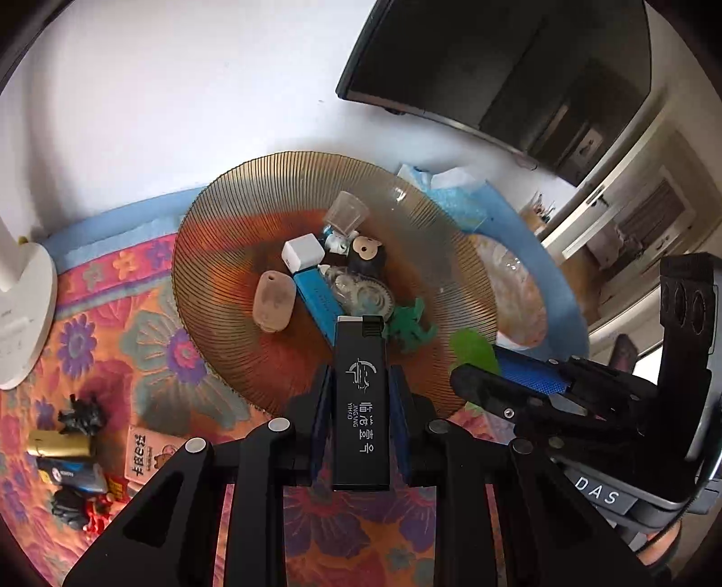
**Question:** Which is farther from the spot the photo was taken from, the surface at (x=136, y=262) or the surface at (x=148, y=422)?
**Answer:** surface at (x=136, y=262)

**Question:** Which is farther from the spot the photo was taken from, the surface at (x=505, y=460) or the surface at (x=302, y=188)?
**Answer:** surface at (x=302, y=188)

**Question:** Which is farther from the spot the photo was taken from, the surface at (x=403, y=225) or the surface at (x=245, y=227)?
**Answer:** surface at (x=403, y=225)

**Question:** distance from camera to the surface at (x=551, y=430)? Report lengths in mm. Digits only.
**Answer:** 82

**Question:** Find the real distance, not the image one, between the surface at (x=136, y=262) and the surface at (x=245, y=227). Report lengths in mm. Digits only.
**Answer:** 113

